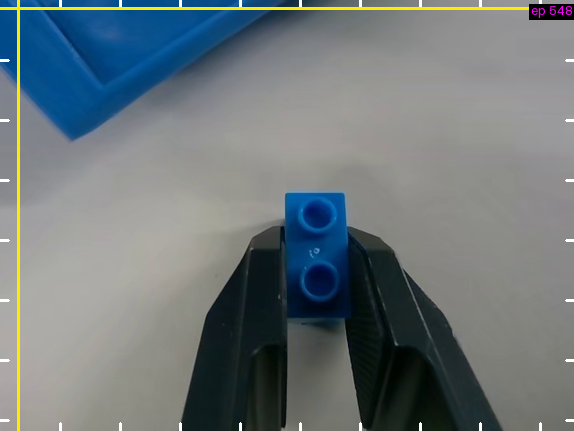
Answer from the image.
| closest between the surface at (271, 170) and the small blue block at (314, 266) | small blue block at (314, 266) |
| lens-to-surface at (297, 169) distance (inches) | 5 |
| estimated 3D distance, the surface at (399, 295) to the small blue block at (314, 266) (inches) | 1 |
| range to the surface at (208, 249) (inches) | 4 |
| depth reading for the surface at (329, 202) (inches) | 3 |
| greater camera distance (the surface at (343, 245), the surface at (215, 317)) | surface at (343, 245) |
